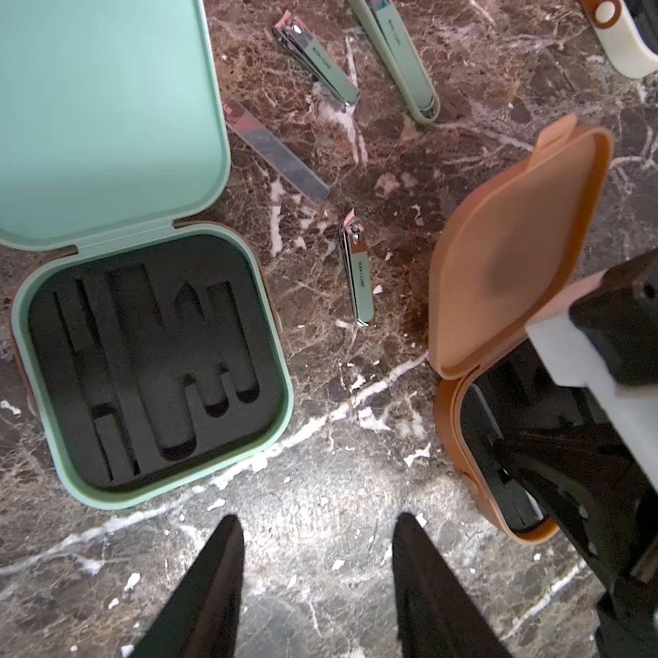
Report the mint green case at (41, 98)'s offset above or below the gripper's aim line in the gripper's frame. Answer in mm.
Up 90 mm
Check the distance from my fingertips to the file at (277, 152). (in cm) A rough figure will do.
18 cm
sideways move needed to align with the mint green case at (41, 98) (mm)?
Left 101 mm
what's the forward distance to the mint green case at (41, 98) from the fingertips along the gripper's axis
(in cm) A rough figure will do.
10 cm
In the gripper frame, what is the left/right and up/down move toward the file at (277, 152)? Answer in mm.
Left 20 mm / up 66 mm
